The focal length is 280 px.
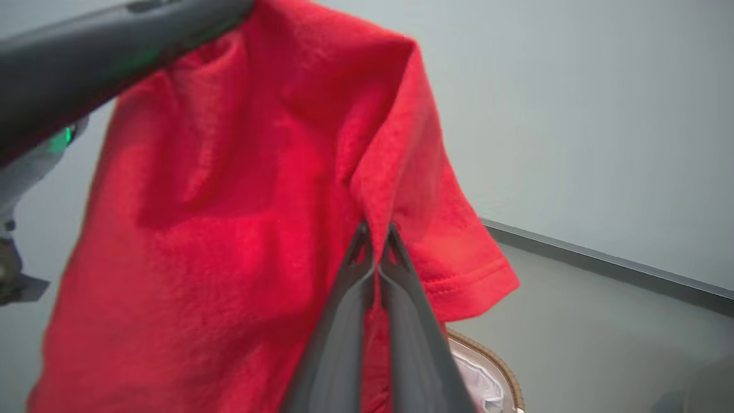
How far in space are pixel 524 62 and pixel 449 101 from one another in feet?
0.462

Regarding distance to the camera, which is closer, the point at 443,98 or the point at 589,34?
the point at 589,34

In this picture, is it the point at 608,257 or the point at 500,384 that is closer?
the point at 500,384

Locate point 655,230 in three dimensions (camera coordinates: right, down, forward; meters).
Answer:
(0.495, 0.042, 0.459)

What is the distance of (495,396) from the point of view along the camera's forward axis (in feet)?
1.124

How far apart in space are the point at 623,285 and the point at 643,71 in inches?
17.35

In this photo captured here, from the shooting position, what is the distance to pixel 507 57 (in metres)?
0.445

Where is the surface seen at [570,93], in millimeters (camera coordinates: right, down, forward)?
(317, -174, 426)

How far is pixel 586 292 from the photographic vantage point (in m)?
0.571

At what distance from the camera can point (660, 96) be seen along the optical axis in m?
0.366

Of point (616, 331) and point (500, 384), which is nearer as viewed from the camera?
point (500, 384)

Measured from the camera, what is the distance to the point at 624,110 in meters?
0.398

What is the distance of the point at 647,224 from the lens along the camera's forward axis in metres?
0.463

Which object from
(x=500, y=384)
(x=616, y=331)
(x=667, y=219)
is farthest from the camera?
(x=616, y=331)

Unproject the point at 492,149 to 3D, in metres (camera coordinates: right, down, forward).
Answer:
(0.247, -0.110, 0.547)

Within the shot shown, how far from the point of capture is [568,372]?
46.2 cm

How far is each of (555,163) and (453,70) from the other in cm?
24.7

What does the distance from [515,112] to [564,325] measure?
0.411 m

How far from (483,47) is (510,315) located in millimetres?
500

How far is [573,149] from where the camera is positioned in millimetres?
467

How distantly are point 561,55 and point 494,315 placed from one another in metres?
0.471

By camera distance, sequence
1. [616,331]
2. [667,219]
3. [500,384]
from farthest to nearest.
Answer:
[616,331] → [667,219] → [500,384]

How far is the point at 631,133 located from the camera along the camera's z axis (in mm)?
408
